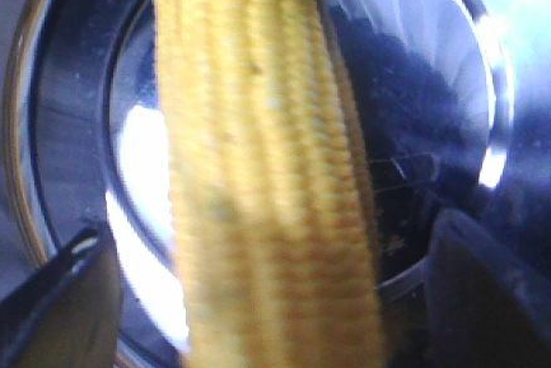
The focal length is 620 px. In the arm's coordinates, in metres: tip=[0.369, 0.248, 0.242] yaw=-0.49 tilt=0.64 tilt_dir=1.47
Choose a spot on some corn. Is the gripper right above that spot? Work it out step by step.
Corn: at (271, 195)
Spot straight below the gripper: (298, 257)
Gap right in the picture ≈ -0.005 m
Gap up in the picture ≈ 0.013 m
Picture right, in the arm's axes = (cos(yaw), sin(yaw)) = (cos(-0.49), sin(-0.49)) = (0.882, -0.471)
Picture up, in the arm's axes = (-sin(yaw), cos(yaw)) = (0.471, 0.882)
Move = gap right × picture right + gap up × picture up = -0.005 × (0.882, -0.471) + 0.013 × (0.471, 0.882) = (0.002, 0.014) m
New position = tip + move = (0.369, 0.248) + (0.002, 0.014) = (0.371, 0.262) m
Distance to move = √(0.002² + 0.014²) = 0.014 m
Lined up (within 0.02 m)? 0.014 < 0.02, so yes
